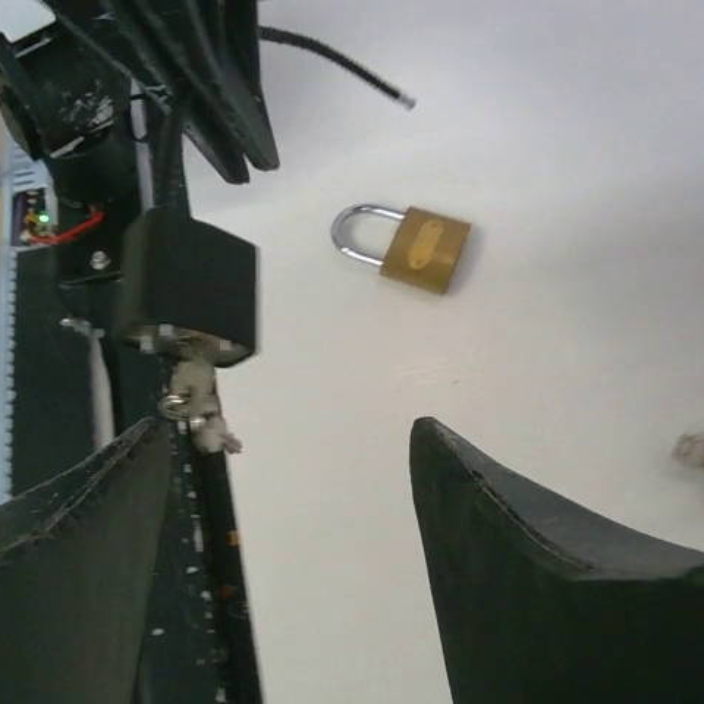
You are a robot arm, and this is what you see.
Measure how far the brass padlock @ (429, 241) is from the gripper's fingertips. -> 35.3 cm.
